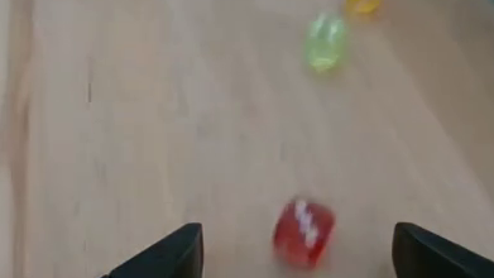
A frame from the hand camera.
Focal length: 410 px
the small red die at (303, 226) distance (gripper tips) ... 11 mm
